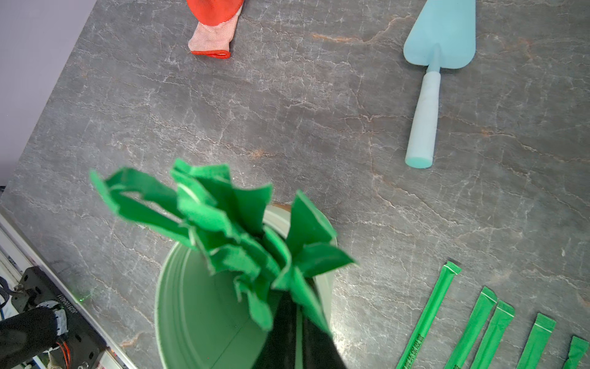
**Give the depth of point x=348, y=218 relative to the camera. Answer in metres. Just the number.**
0.25

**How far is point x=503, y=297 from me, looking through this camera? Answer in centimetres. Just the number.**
22

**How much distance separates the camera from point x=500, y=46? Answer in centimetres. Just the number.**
23

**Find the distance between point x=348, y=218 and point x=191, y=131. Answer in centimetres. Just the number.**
25

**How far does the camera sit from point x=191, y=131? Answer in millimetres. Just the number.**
309

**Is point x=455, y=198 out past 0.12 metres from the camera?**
Yes.

